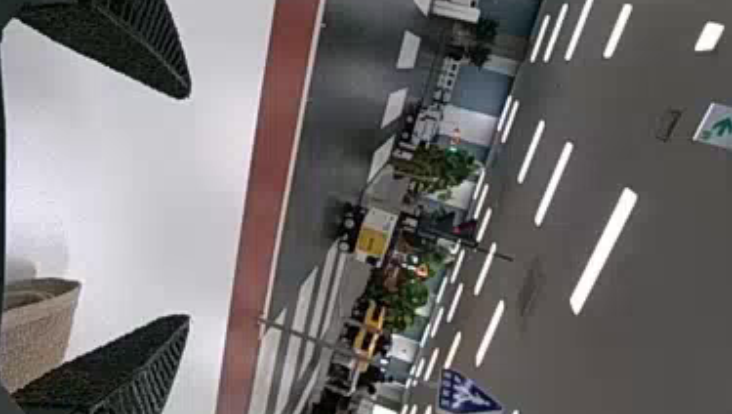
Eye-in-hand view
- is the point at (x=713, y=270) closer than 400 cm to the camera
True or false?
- true
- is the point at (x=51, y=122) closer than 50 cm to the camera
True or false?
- true
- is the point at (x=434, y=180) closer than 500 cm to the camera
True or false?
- false
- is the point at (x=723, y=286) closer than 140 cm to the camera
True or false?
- false
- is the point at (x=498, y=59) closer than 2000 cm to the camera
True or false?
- true
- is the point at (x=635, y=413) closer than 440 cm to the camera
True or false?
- true
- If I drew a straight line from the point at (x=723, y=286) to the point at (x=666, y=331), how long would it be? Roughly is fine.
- 50 cm
